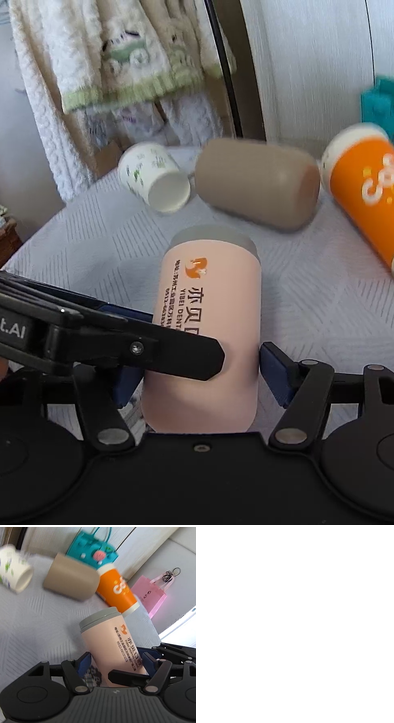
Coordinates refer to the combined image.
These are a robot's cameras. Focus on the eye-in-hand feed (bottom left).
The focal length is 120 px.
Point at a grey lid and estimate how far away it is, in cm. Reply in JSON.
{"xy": [100, 617], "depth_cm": 13.2}
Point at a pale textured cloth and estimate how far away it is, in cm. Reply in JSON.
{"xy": [25, 631], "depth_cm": 13.8}
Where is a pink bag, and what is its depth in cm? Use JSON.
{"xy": [149, 596], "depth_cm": 89.5}
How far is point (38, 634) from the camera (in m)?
0.151
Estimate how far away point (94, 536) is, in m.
0.618
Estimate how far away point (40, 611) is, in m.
0.174
